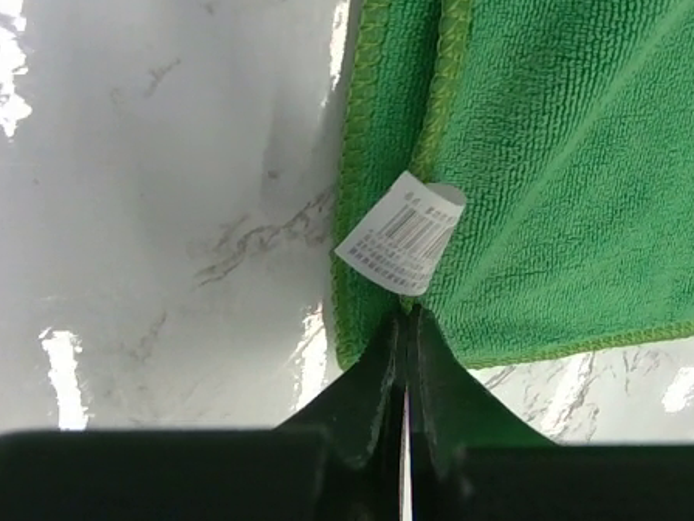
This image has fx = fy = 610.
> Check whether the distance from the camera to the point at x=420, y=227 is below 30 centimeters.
yes
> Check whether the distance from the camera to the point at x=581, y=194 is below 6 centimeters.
no
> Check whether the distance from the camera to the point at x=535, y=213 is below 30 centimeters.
yes
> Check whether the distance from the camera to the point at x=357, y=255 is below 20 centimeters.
yes
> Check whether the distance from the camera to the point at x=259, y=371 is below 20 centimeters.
yes
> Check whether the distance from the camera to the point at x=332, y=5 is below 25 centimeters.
yes
